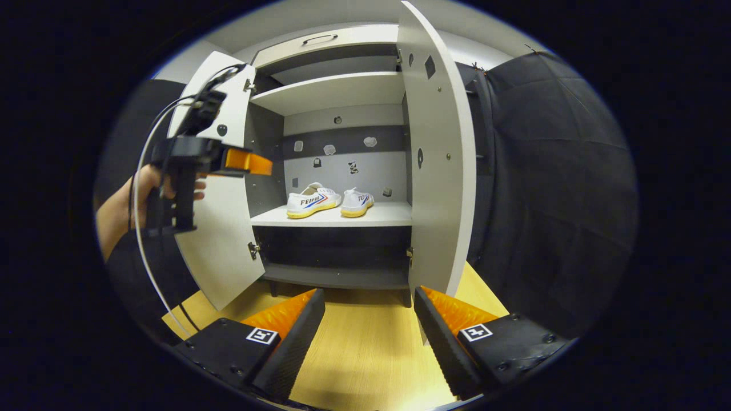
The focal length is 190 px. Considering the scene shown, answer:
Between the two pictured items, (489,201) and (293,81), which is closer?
(293,81)

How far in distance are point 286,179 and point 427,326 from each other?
2.514 feet

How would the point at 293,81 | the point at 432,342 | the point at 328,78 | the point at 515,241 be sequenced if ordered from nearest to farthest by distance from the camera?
the point at 432,342, the point at 328,78, the point at 293,81, the point at 515,241

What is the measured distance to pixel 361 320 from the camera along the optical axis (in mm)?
446

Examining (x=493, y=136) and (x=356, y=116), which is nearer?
(x=356, y=116)

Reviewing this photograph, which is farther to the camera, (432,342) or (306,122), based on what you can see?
(306,122)

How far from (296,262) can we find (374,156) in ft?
1.715

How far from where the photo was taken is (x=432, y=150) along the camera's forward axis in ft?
0.780

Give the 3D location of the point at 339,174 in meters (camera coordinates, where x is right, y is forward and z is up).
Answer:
(-0.106, 0.692, 0.155)

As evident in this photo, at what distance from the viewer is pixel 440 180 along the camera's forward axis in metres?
0.217

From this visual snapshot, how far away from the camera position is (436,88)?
17.1 centimetres

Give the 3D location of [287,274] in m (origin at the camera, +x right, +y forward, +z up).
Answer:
(-0.249, 0.503, -0.230)

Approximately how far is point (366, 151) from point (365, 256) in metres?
0.436

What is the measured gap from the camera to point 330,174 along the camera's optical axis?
695 mm

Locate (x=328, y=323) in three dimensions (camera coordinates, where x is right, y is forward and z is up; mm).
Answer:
(-114, 431, -380)

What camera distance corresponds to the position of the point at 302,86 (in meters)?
0.395

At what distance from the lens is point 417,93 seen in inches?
10.26

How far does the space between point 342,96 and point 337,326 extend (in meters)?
0.830

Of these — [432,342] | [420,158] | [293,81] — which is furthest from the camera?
[293,81]

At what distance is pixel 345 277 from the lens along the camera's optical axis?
0.500m

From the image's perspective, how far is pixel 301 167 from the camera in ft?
2.291

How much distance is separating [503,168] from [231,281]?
4.309 feet

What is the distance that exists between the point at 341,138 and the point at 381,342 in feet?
2.562
